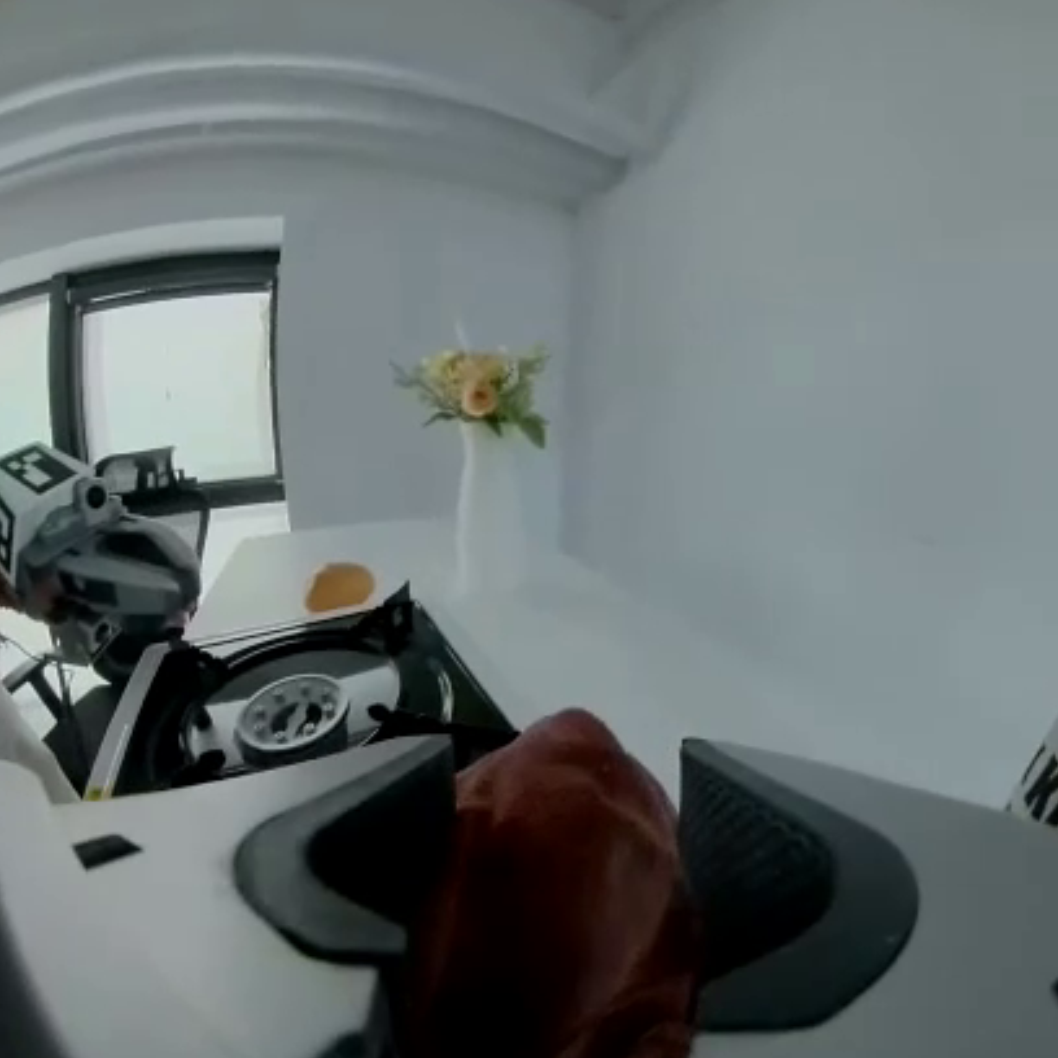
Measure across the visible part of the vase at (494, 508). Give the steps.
Physical span ≈ 9.2 cm
Opposite edges: (457, 508), (522, 508)
Span in the image = 522 − 457 = 65 px
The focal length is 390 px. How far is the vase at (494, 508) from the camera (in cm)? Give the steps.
Distance = focal length × physical span / span in the image = 390 × 9.2 / 65 = 55.2 cm
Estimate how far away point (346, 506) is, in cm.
125.9
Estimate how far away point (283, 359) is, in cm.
100.8
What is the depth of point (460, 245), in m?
1.137
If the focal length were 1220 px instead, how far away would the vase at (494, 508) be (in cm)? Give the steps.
Distance = focal length × physical span / span in the image = 1220 × 9.2 / 65 = 172.7 cm
